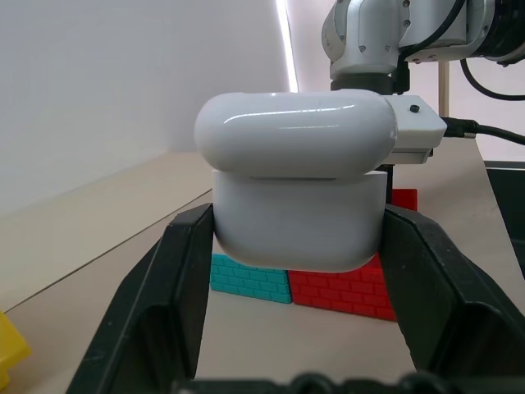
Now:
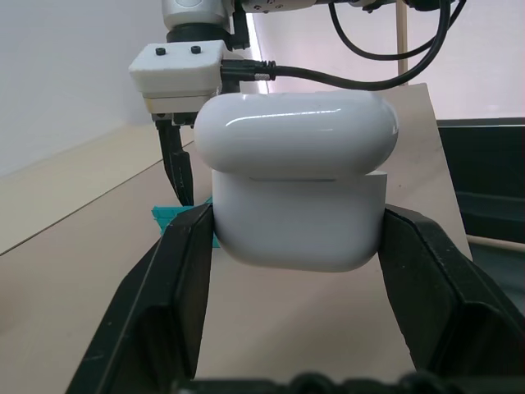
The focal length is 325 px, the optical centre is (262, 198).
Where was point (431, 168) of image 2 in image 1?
[477, 236]
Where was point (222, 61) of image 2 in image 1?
hidden
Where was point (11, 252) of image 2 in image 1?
[64, 285]
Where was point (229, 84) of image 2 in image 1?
hidden
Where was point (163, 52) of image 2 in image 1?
hidden
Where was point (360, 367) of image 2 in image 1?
out of view
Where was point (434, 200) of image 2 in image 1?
hidden
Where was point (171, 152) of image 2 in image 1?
hidden
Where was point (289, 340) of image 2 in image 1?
out of view
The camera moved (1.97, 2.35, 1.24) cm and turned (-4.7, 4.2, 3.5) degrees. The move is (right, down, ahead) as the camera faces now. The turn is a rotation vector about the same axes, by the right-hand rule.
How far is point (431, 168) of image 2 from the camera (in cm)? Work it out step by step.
Same point in image 1: (477, 236)
Lens distortion: small
Corrected for the turn = (477, 236) rotated by (4.7, -4.2, -3.5) degrees = (444, 196)
Shift in y = 196 - 168 = 28 px
Pixels from centre = 196 - 198 = -2 px
Depth = (focal length × move down - pixels from centre × move ahead) / shift = (325 × 2.35 - (-2) × 1.24) / 28 = (763.75 - (-2.48)) / 28 = 766.23 / 28 = 27.4 cm
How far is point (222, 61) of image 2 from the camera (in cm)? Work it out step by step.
Same point in image 1: hidden, so can't triangulate
Depth by eye ≈ 18.1 cm
